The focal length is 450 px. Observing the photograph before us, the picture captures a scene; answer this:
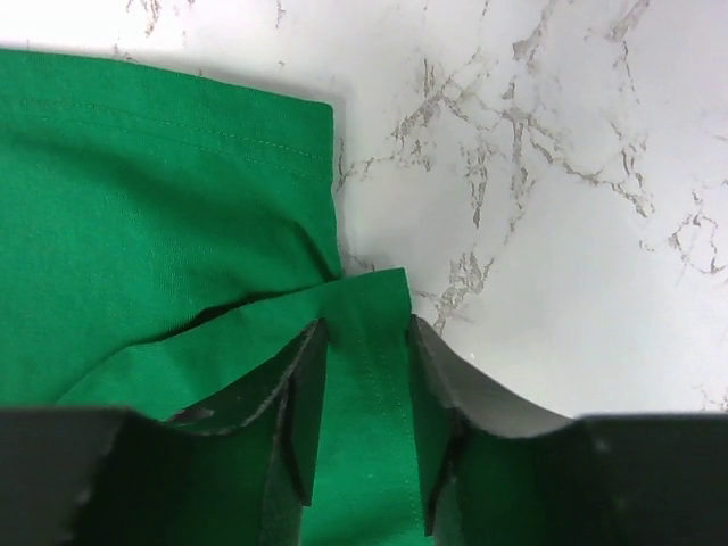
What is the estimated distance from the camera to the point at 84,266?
0.503ft

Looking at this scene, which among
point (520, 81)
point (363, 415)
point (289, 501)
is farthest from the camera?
point (363, 415)

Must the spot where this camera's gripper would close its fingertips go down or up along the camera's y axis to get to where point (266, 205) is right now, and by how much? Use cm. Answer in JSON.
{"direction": "up", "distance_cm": 4.1}

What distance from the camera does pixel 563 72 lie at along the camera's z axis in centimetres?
13.3

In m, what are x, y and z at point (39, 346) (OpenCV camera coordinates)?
(-0.121, 0.026, 0.161)

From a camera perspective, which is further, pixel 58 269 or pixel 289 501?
pixel 58 269

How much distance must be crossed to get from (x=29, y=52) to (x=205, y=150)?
6.5cm

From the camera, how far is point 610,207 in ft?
0.465

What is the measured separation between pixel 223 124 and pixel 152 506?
0.413 ft

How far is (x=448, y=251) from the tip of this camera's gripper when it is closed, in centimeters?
3.9

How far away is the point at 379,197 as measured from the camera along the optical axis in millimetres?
147

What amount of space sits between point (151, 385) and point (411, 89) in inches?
5.28

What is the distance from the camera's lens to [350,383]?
15.7 cm

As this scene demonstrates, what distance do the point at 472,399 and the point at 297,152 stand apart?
0.095 metres

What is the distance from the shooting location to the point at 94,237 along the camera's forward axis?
0.150m

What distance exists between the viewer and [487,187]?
0.144 metres

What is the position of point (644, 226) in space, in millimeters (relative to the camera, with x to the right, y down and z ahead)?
(88, -16, 142)

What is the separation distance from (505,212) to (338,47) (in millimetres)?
74

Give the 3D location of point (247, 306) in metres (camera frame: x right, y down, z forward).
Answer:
(-0.042, 0.011, 0.152)

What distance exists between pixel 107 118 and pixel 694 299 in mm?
202

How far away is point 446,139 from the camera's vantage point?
5.55 inches

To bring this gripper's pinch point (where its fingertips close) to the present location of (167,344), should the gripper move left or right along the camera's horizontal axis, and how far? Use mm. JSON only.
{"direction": "left", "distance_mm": 69}

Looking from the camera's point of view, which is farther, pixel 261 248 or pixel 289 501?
pixel 261 248

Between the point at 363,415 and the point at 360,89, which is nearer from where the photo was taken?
the point at 360,89

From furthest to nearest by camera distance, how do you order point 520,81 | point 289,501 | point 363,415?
point 363,415
point 520,81
point 289,501

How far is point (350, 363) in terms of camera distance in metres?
0.155

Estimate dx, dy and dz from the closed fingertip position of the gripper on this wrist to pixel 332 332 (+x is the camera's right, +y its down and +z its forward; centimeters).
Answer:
(-1.1, 0.1, 0.3)
